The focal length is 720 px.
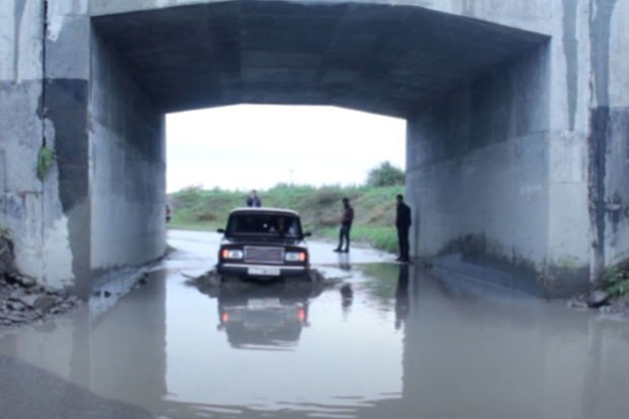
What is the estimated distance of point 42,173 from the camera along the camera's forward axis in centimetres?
1183

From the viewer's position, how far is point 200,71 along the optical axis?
1786 cm

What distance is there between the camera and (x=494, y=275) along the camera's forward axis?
15523 millimetres

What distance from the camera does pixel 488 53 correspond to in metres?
14.6

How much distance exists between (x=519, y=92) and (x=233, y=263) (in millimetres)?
6561

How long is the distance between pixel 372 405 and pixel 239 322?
4.43 metres

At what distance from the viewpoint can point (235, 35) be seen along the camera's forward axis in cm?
1462

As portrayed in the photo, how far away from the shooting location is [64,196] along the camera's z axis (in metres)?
12.0

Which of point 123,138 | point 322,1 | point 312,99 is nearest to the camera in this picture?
point 322,1

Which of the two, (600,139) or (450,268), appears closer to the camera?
(600,139)

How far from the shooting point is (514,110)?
14531 millimetres

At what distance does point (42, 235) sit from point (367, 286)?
6.87 m

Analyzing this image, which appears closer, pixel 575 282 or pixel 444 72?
pixel 575 282

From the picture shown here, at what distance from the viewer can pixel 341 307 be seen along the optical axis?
12.3 metres

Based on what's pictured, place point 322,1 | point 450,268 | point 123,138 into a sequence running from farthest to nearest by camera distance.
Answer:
point 450,268, point 123,138, point 322,1

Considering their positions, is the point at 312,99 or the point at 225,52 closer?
the point at 225,52

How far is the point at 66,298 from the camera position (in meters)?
11.8

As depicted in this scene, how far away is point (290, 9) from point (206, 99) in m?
9.79

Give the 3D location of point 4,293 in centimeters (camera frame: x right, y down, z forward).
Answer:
(-465, 126, 1086)

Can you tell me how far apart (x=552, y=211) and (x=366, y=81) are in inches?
302

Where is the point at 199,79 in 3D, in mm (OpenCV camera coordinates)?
(-3002, -3386, 18891)

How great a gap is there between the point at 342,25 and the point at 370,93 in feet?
22.4

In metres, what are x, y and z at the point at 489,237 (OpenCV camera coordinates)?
(3.85, 0.63, 15.95)
